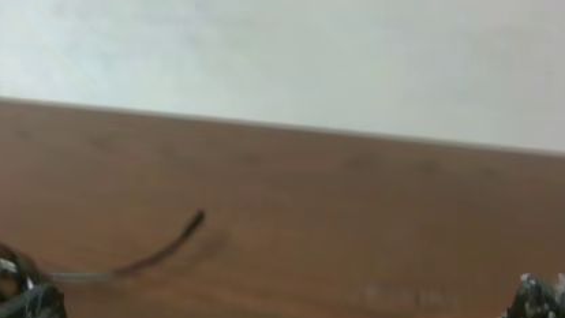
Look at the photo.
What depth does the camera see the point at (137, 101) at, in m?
Approximately 0.665 meters.

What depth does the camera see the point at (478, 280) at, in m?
Approximately 0.371 meters.

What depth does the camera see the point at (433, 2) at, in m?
Approximately 0.539 meters.

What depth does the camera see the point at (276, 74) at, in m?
Approximately 0.612 meters.

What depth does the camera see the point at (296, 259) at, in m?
Approximately 0.387 meters.

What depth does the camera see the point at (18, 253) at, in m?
Approximately 0.382 meters.

